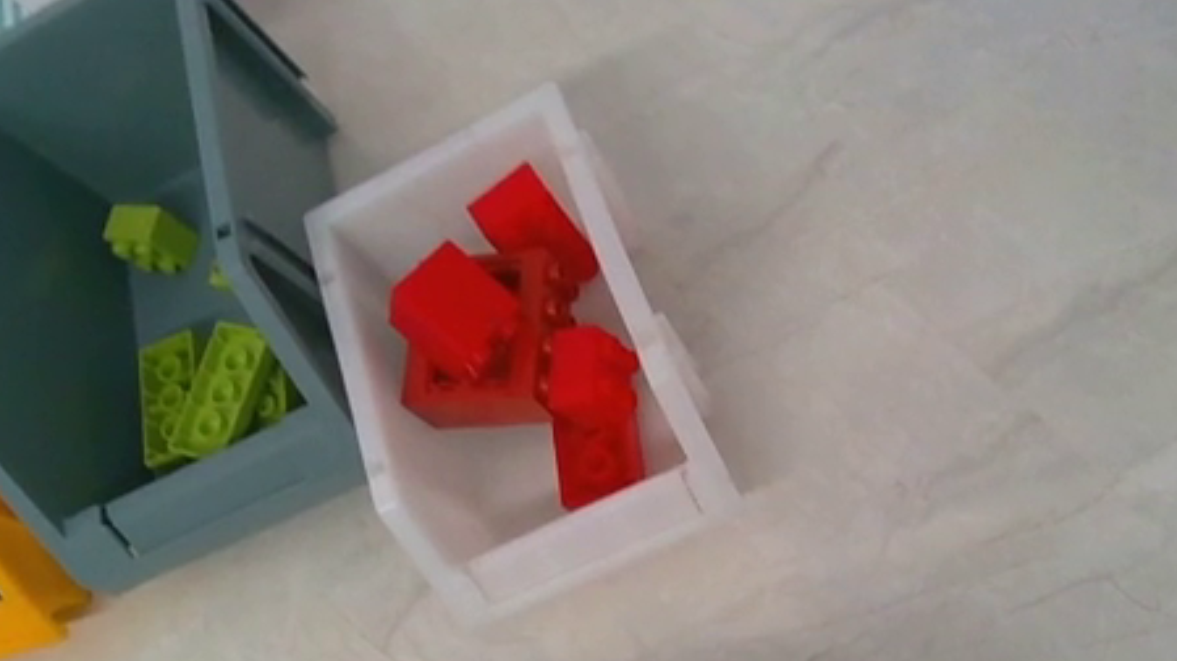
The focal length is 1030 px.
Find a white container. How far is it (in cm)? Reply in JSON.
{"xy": [465, 497], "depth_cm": 44.4}
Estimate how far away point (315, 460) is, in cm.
42.2
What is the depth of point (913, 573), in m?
0.385
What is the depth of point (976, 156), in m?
0.426
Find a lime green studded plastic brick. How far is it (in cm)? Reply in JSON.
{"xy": [150, 240], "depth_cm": 52.2}
